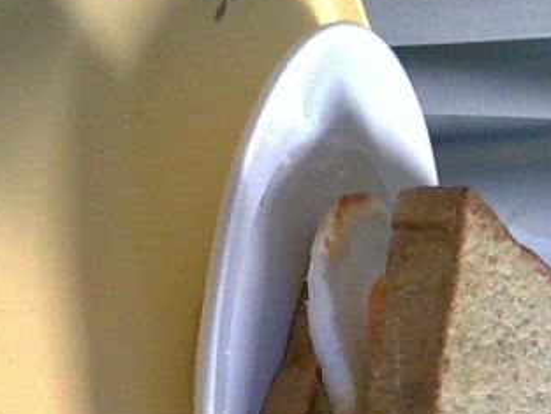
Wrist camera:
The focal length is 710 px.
1. Where in the image can you see a fried egg?
(349, 300)
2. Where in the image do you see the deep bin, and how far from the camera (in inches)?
not found
